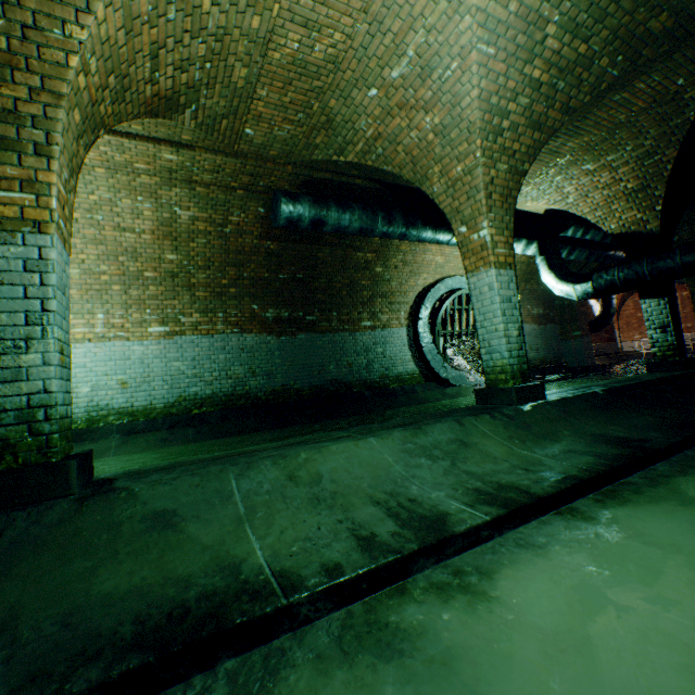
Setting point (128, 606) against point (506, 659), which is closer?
point (506, 659)

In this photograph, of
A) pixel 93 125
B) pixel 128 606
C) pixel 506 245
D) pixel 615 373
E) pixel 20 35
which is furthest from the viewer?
pixel 615 373

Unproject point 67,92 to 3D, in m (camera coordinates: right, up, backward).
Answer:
(-2.02, 1.84, -2.51)

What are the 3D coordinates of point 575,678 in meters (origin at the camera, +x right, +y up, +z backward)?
(0.73, -1.06, -1.11)

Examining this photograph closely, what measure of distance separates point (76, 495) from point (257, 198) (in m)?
6.03

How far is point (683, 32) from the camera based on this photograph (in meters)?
4.29

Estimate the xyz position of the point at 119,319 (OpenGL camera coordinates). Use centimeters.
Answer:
(-448, 54, -684)

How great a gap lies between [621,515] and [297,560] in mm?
2015

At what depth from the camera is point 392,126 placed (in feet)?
15.8

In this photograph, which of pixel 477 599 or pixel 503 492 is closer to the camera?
pixel 477 599

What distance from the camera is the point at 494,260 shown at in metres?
4.64

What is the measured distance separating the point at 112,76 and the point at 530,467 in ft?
15.9

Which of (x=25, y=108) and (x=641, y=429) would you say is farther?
(x=641, y=429)

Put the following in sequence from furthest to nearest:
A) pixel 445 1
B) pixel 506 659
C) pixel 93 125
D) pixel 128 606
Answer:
1. pixel 445 1
2. pixel 93 125
3. pixel 128 606
4. pixel 506 659

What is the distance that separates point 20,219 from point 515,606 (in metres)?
3.67

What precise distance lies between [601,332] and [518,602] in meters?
28.2

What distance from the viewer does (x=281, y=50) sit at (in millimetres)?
3984

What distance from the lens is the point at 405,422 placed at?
12.9 ft

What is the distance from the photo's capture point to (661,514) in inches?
83.9

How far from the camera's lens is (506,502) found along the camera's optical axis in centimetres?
226

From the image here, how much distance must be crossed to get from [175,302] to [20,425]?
17.9 feet

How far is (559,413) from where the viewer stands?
420 centimetres

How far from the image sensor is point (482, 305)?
15.7 feet
